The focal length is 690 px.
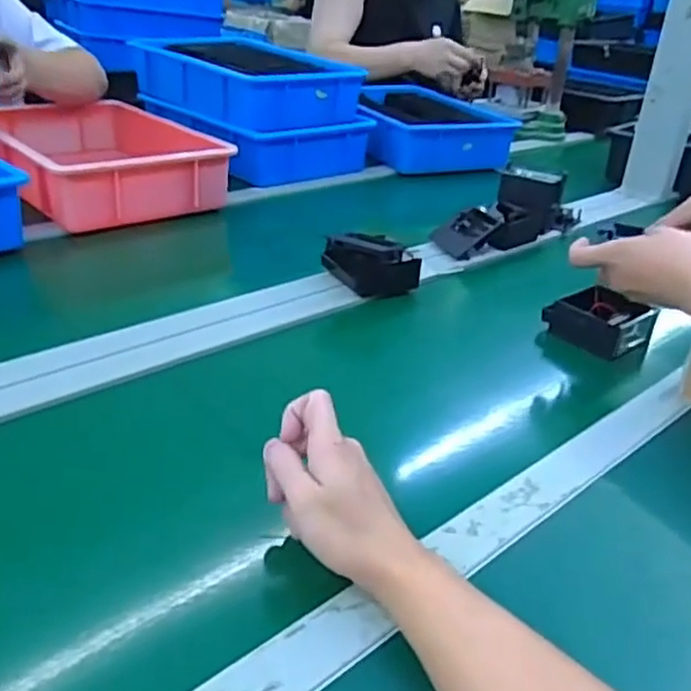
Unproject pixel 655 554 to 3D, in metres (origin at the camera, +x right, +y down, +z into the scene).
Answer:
(0.215, 0.144, 0.481)

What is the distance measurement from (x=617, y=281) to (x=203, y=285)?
0.632m

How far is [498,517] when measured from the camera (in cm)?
49.9

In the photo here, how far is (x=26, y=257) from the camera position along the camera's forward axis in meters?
0.890

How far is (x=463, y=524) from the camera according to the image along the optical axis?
1.606 ft

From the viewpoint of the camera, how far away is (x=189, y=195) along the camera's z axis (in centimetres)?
101.0

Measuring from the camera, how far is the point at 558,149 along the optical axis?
5.623 ft

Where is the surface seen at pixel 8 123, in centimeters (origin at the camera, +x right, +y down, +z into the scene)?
(-57.6, -37.8, 118.7)

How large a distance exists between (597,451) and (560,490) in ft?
0.228

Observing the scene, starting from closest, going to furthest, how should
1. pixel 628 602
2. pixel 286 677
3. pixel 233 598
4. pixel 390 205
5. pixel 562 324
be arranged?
pixel 286 677
pixel 628 602
pixel 562 324
pixel 233 598
pixel 390 205

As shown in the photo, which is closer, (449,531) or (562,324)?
(449,531)

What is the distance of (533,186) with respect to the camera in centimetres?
102.2

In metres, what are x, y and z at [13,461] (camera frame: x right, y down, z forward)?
(-0.371, 0.130, 0.777)

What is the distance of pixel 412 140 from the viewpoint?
1347mm

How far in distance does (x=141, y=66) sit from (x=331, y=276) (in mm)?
776

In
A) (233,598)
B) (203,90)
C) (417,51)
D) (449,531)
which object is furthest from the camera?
(417,51)

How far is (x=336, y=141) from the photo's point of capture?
4.099 ft

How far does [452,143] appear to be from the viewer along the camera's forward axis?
1.364 m

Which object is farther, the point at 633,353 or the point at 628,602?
the point at 633,353

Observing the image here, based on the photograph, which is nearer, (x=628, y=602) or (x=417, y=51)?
(x=628, y=602)

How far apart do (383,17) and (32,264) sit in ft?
4.610

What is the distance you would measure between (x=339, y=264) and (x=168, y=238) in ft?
1.067

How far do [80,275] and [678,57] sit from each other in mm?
1054
